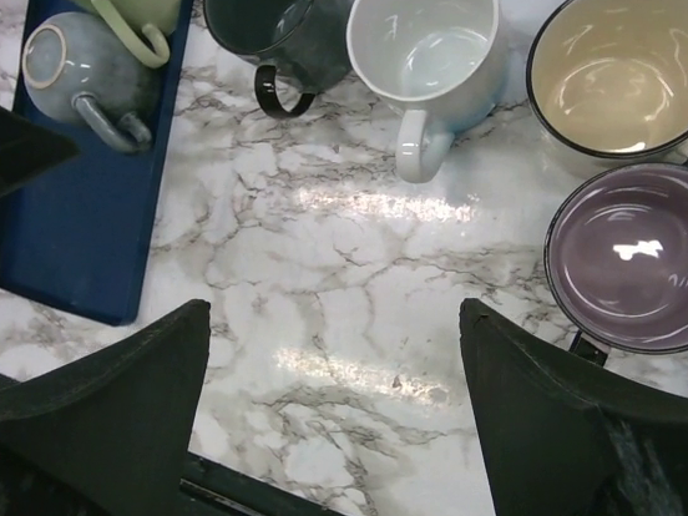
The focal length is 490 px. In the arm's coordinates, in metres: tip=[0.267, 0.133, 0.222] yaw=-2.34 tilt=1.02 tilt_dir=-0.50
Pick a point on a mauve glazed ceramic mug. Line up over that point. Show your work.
Mauve glazed ceramic mug: pixel (647, 243)
Where the gripper would land: (464, 299)
Error right in the image ≈ 0.114 m
Error up in the image ≈ 0.032 m
Image right, in the arm's axes = (cos(yaw), sin(yaw)) = (cos(-2.34), sin(-2.34)) = (-0.696, -0.718)
Image up, in the arm's axes = (-sin(yaw), cos(yaw)) = (0.718, -0.696)
Move = error right * image right + error up * image up = 0.114 * (-0.696, -0.718) + 0.032 * (0.718, -0.696) = (-0.056, -0.104) m
Target = tip + move = (0.267, 0.133) + (-0.056, -0.104) = (0.211, 0.029) m
Length of the move = sqrt((-0.056)^2 + (-0.104)^2) = 0.118 m
Lined up already (within 0.02 m)? 0.118 >= 0.02, so no
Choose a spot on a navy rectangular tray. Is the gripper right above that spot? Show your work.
Navy rectangular tray: pixel (71, 233)
Where the gripper would land: (464, 299)
Error right in the image ≈ -0.391 m
Error up in the image ≈ 0.068 m
Image right, in the arm's axes = (cos(yaw), sin(yaw)) = (cos(-2.34), sin(-2.34)) = (-0.696, -0.718)
Image up, in the arm's axes = (-sin(yaw), cos(yaw)) = (0.718, -0.696)
Move = error right * image right + error up * image up = -0.391 * (-0.696, -0.718) + 0.068 * (0.718, -0.696) = (0.321, 0.233) m
Target = tip + move = (0.267, 0.133) + (0.321, 0.233) = (0.588, 0.366) m
Length of the move = sqrt(0.321^2 + 0.233^2) = 0.397 m
Lined up (within 0.02 m)? 0.397 >= 0.02, so no
